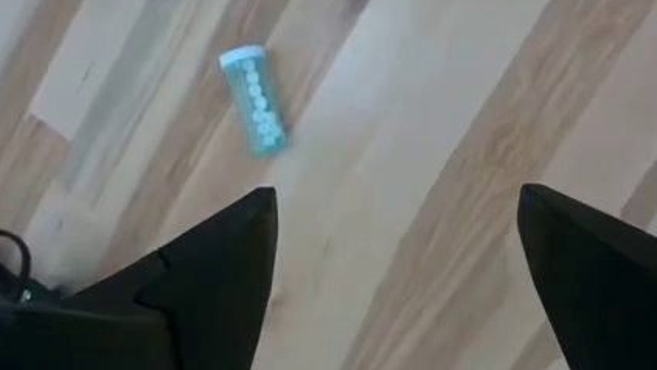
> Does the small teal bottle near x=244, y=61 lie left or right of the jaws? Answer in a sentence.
With respect to the fingers, the small teal bottle is located on the left.
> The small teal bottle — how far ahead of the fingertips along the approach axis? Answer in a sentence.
Projected onto the approach axis, the distance from the fingertips to the small teal bottle comes to 7 inches.
